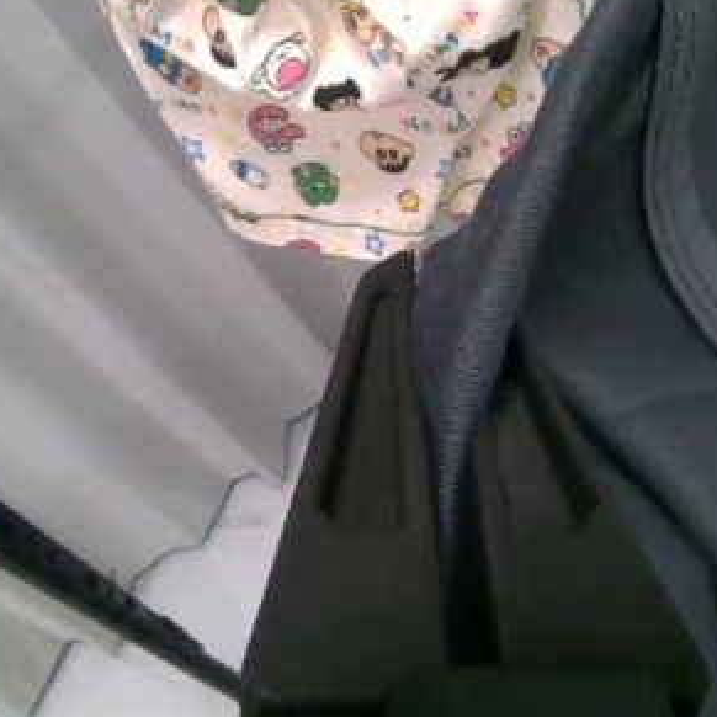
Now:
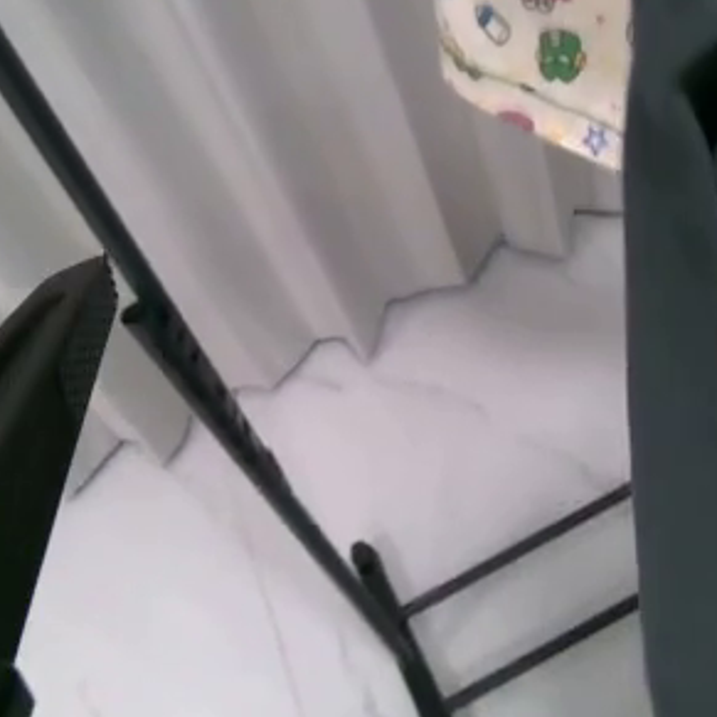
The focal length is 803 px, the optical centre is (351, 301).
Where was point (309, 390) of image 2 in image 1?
[235, 532]
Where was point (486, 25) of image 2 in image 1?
[245, 176]
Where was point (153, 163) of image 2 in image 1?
[14, 368]
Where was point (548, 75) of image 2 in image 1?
[312, 202]
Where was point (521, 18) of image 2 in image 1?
[270, 162]
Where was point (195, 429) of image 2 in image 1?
hidden
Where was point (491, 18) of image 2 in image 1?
[247, 169]
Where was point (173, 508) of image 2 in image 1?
[132, 697]
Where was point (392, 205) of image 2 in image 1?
[260, 334]
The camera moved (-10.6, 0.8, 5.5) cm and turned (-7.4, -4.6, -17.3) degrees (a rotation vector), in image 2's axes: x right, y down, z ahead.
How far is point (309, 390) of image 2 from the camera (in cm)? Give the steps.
Same point in image 1: (235, 532)
Lens distortion: small
With the camera's turn undone = (235, 532) rotated by (7.4, 4.6, 17.3) degrees = (256, 389)
Parallax in x = 256 - 309 = -53 px
Pixels from centre = 256 - 351 = -95 px
Depth = (focal length * move right - pixels from centre * move ahead) / parallax = (803 * (-10.6) - (-95) * 5.5) / (-53) = (-8511.8 - (-522.5)) / (-53) = -7989.3 / (-53) = 150.7 cm
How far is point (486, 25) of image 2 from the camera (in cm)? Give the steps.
Same point in image 1: (245, 176)
Lens distortion: small
With the camera's turn undone = (245, 176) rotated by (7.4, 4.6, 17.3) degrees = (366, 52)
Parallax in x = 366 - 486 = -120 px
Pixels from centre = 366 - 351 = 15 px
Depth = (focal length * move right - pixels from centre * move ahead) / parallax = (803 * (-10.6) - 15 * 5.5) / (-120) = (-8511.8 - 82.5) / (-120) = -8594.3 / (-120) = 71.6 cm
